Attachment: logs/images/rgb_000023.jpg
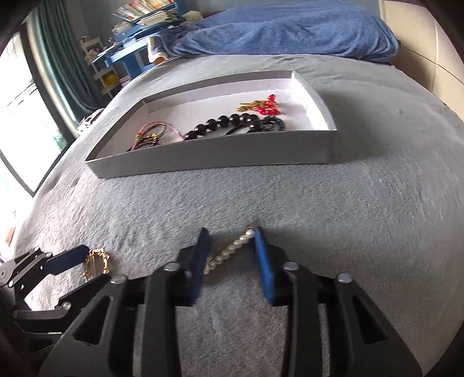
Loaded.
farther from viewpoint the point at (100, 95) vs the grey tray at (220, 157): point at (100, 95)
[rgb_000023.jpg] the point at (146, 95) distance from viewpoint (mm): 440
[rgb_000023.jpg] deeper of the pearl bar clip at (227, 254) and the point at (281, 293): pearl bar clip at (227, 254)
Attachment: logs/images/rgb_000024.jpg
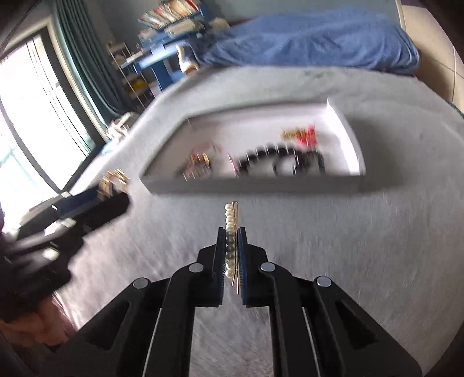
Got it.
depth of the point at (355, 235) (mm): 138
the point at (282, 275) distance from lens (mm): 69
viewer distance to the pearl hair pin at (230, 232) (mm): 118
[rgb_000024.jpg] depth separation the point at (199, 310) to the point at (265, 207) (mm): 59
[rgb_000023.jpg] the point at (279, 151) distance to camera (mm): 142
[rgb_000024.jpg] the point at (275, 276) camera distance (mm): 69
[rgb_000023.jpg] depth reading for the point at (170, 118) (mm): 269
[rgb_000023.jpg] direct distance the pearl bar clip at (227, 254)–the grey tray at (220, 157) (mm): 84
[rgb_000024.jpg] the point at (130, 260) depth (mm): 189
